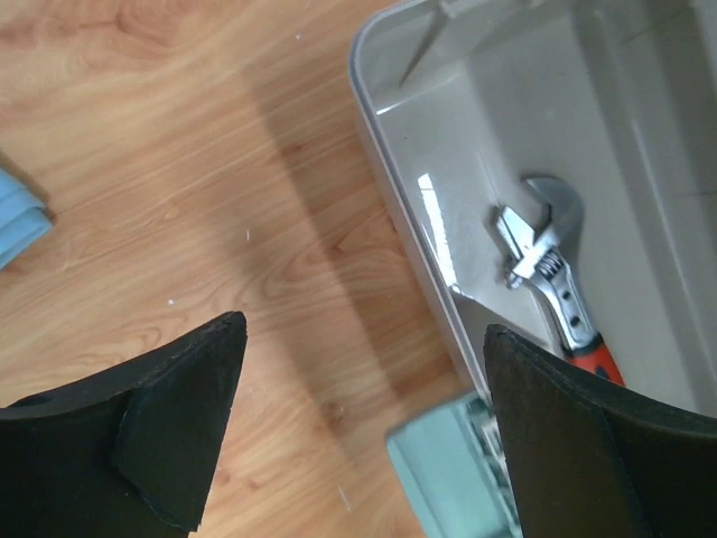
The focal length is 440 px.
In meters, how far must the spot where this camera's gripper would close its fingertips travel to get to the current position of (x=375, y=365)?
0.162

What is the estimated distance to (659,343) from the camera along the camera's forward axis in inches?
13.14

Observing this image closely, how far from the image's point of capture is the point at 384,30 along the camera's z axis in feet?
0.574

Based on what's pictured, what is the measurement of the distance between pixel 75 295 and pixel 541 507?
28.0 cm

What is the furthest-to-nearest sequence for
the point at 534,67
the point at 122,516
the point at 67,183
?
the point at 534,67 → the point at 67,183 → the point at 122,516

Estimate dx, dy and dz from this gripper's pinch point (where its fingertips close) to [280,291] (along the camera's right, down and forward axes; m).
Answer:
(-0.055, -0.006, 0.138)

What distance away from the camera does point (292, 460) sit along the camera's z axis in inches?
12.02

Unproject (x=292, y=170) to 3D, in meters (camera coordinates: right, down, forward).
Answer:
(-0.046, -0.065, 0.277)

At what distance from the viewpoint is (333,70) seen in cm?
27.2

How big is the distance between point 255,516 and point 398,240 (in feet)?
0.716

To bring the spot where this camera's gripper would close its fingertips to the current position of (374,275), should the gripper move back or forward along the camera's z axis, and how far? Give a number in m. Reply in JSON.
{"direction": "forward", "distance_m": 0.146}

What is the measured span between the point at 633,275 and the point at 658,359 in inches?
2.86

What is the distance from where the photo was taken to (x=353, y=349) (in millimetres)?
301

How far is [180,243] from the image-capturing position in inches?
10.75

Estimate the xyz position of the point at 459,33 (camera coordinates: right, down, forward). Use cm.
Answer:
(4.8, -12.2, 22.0)

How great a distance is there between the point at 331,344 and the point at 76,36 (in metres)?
0.238

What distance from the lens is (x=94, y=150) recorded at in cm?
25.8

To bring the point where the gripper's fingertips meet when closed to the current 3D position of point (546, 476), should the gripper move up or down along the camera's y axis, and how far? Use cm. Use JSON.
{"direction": "down", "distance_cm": 2.6}

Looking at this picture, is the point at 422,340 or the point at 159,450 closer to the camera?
the point at 159,450

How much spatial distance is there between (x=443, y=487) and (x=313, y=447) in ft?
0.388

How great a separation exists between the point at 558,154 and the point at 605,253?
81mm

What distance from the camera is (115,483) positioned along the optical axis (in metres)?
0.074

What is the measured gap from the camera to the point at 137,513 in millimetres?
82

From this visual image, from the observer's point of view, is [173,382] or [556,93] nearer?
[173,382]

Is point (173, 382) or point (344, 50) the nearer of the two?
point (173, 382)

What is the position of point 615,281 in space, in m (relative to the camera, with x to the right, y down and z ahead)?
(0.183, 0.006, 0.318)

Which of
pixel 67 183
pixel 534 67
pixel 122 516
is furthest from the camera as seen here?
pixel 534 67
